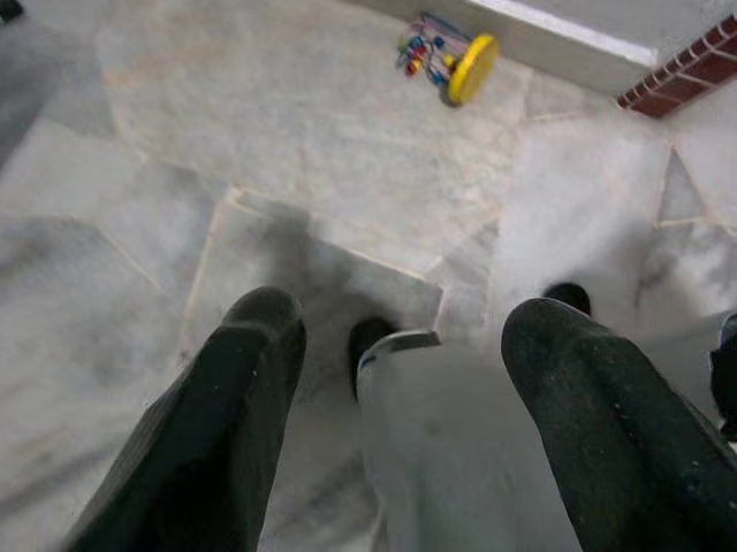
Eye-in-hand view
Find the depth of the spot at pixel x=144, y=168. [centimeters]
Around 62.2 cm
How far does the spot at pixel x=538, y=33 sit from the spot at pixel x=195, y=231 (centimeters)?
Around 49.8 cm
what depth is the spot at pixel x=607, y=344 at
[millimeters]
Around 73 mm
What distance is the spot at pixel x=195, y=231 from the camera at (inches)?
Around 24.5 in
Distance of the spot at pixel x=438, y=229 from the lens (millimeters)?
Around 629 mm
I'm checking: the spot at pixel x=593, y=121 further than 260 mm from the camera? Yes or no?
Yes
